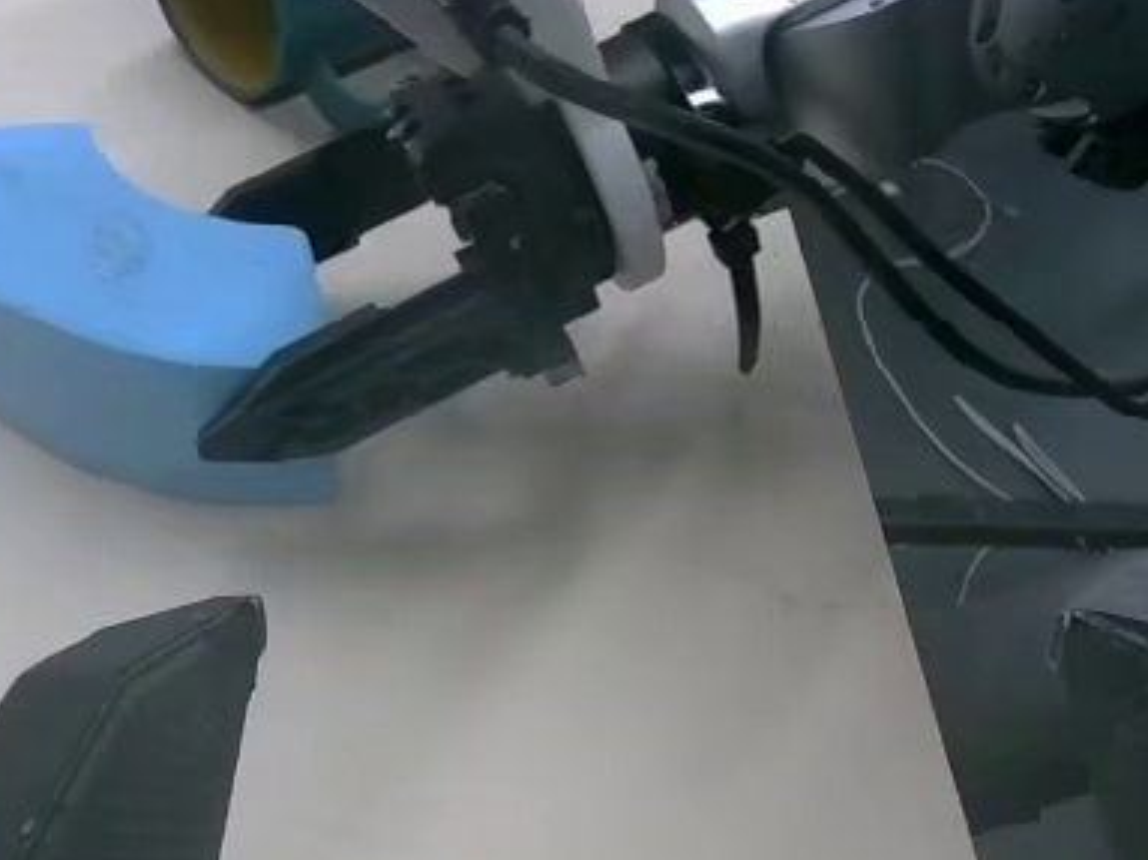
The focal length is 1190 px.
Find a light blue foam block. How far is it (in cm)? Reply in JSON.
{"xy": [106, 313], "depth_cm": 26.0}
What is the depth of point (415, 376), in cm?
26.5
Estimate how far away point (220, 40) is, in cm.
37.5
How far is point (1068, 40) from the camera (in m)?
0.271
